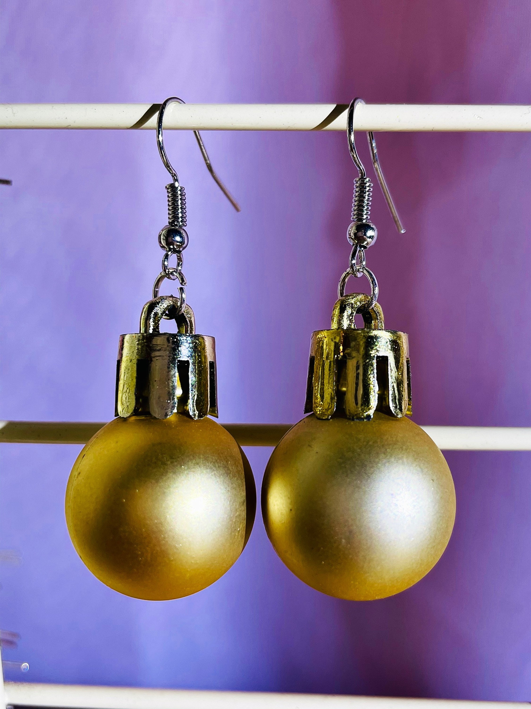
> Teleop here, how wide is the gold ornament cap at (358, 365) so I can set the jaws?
1.0 centimetres
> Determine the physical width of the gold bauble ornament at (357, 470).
1.8 centimetres
